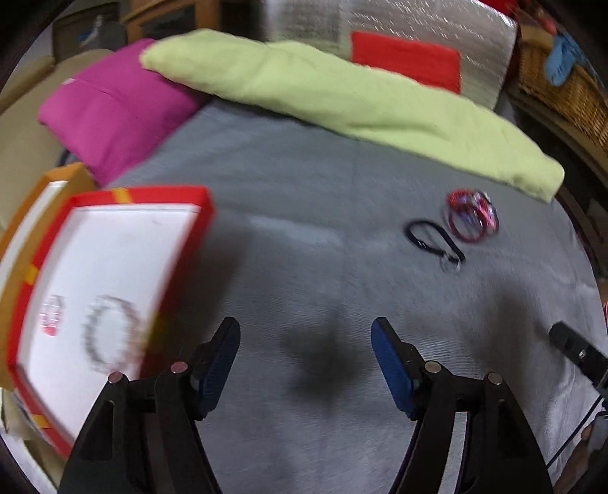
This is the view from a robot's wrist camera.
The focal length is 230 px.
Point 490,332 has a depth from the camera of 14.9 cm.
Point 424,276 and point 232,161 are 25.3 cm apart.
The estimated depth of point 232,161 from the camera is 26.6 cm.
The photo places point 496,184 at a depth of 29.8 cm.
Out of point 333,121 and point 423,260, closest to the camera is point 423,260.
